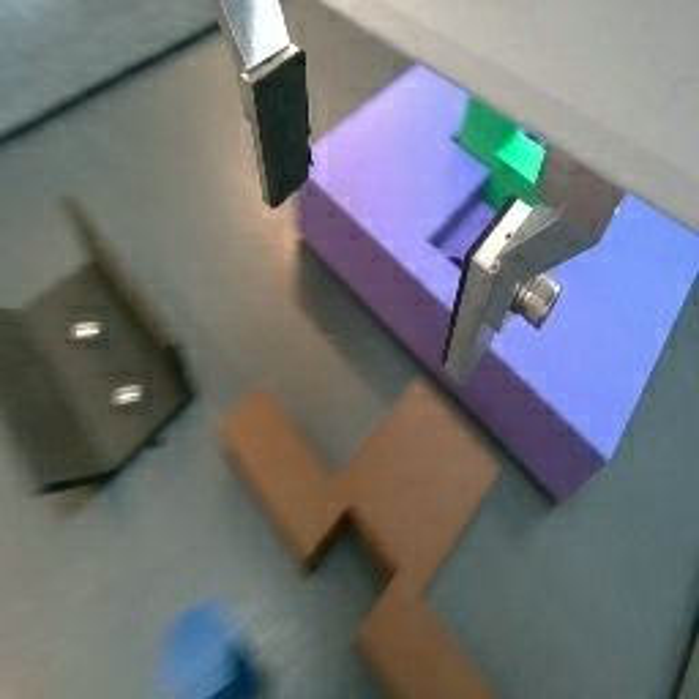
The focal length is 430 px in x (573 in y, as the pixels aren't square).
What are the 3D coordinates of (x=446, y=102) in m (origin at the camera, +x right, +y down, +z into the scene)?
(0.081, -0.144, 0.329)

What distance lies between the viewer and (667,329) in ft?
0.811

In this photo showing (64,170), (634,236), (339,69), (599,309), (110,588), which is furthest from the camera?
(339,69)

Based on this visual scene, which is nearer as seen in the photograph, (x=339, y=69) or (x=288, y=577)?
(x=288, y=577)

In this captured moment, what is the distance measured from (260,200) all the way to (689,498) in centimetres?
33.6

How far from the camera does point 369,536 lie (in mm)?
216

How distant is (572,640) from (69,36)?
0.513 meters

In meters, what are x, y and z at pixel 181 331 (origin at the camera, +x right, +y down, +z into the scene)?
(-0.110, -0.009, 0.291)

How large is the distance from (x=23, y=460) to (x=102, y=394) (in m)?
0.056

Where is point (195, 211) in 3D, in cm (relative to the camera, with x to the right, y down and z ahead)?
(-11.7, -8.2, 33.9)

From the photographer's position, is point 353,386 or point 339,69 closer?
point 353,386

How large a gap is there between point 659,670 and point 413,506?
144mm

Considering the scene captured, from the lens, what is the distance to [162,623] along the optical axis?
0.216 meters

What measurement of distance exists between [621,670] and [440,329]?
0.163 meters

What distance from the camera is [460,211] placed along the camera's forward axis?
286mm

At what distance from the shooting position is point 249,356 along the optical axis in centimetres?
28.6

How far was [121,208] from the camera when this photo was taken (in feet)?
1.103

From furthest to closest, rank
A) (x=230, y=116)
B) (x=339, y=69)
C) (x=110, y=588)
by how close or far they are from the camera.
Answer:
(x=339, y=69), (x=230, y=116), (x=110, y=588)

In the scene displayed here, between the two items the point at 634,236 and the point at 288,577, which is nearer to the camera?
the point at 288,577

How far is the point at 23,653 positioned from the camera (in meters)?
0.207

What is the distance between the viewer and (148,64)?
42.0 cm

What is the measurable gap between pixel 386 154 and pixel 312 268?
81 mm

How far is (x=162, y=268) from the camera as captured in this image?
0.313 m
